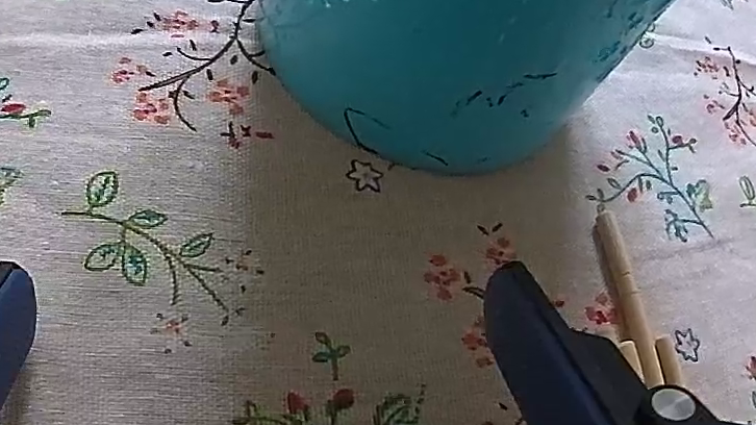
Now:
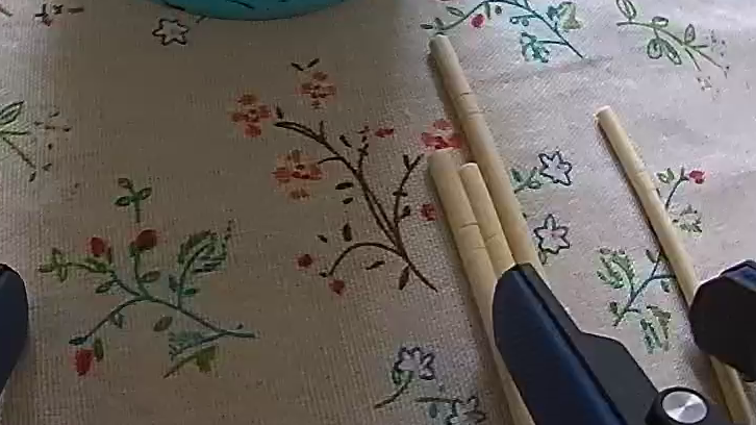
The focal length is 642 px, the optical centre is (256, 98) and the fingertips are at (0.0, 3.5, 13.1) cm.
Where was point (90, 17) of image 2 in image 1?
[279, 146]
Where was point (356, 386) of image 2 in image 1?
out of view
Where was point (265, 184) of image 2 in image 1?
[454, 350]
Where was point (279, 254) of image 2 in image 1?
[464, 419]
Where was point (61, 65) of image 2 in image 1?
[251, 196]
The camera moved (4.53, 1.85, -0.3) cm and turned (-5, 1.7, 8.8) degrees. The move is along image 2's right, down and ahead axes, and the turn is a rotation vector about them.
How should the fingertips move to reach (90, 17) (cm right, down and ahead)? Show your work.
In image 1: (279, 146)
Lens distortion: small
With the camera's turn undone = (279, 146) rotated by (5, -1.7, -8.8) degrees = (263, 87)
Parallax in x = 263 - 90 = 173 px
Pixels from centre = 263 - 256 = 7 px
Depth = (focal length × move right - pixels from centre × move ahead) / parallax = (642 × 4.53 - 7 × (-0.3)) / 173 = (2908.26 - (-2.1)) / 173 = 2910.36 / 173 = 16.8 cm
Right of the camera ≈ -4.5 cm
Down from the camera ≈ -2.2 cm
From the fingertips = (right, down, depth) - fingertips = (-4.5, -2.2, 16.8) - (0.0, 3.5, 13.1) = (-4.5, -5.7, 3.7) cm
Would closing now pinch that exact spot? no
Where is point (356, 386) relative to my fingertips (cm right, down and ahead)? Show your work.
In image 1: out of view, so can't triangulate
Depth ≈ 11.3 cm
Right of the camera ≈ 1.9 cm
Down from the camera ≈ 5.5 cm
From the fingertips = (right, down, depth) - fingertips = (1.9, 5.5, 11.3) - (0.0, 3.5, 13.1) = (1.9, 2.0, -1.8) cm
Would closing now pinch that exact spot? maybe
